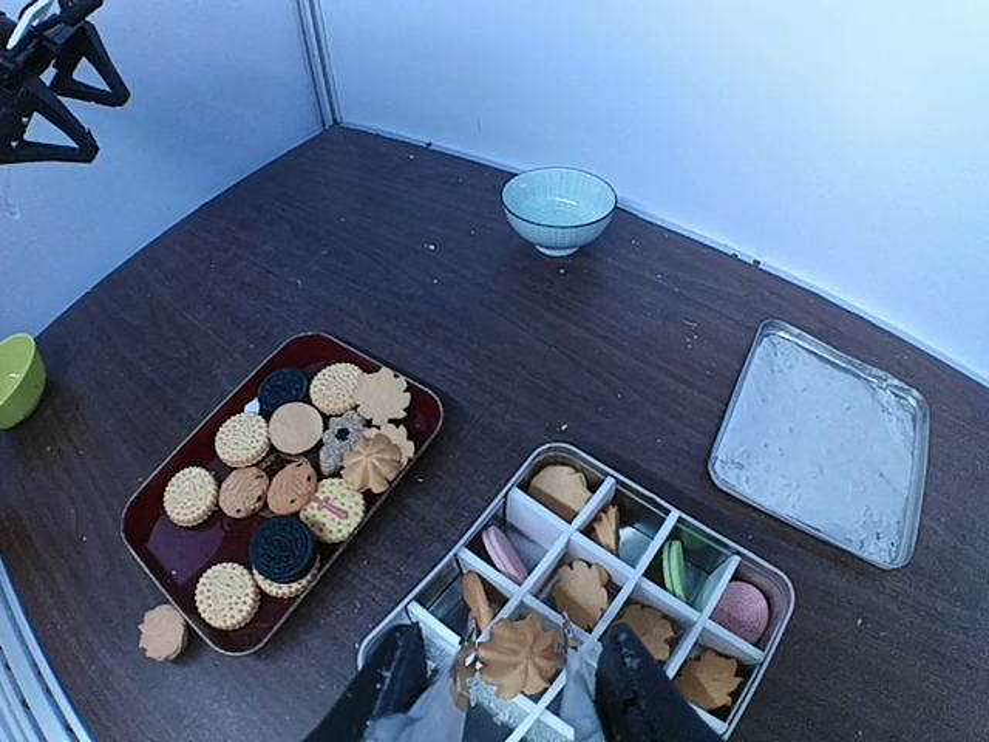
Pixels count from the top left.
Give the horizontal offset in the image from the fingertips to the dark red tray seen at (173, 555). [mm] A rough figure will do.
left by 244

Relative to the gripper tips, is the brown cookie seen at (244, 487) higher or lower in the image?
higher

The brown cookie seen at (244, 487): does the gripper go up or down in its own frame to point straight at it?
down

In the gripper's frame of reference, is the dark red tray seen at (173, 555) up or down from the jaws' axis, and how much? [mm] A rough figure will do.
down by 167

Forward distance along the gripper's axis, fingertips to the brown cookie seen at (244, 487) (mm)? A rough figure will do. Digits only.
219

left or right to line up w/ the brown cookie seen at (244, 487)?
left

